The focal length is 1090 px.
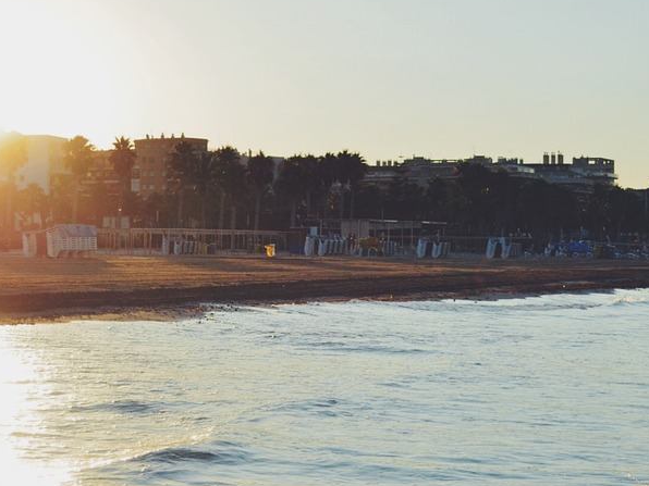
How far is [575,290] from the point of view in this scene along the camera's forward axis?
4405 cm

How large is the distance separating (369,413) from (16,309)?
13500mm

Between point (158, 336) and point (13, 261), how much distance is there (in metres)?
27.9

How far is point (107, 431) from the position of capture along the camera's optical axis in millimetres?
9044

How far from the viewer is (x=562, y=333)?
72.9ft

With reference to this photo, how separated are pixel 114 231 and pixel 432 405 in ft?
217

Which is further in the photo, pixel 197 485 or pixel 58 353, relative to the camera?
pixel 58 353

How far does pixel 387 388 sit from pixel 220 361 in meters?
2.91

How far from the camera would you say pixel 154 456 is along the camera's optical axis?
804 centimetres

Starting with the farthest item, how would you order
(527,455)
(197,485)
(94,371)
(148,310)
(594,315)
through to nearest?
(594,315), (148,310), (94,371), (527,455), (197,485)

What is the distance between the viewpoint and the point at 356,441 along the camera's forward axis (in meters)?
9.01

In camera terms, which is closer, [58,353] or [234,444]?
[234,444]

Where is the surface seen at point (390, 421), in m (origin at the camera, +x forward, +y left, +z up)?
(10.19, -0.62, -1.66)

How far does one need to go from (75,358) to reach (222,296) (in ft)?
46.5

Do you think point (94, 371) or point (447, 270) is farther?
point (447, 270)

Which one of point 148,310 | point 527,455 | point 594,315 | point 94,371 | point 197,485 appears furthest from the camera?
point 594,315

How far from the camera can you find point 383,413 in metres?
10.7

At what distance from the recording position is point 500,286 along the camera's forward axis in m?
42.0

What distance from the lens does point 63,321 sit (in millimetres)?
20604

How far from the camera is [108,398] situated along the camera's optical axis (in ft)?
35.8

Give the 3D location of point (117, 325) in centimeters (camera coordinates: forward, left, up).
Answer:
(2007, 375, -150)

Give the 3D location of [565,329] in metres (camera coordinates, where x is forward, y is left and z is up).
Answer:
(23.22, -5.16, -1.86)

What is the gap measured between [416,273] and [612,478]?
38393 millimetres
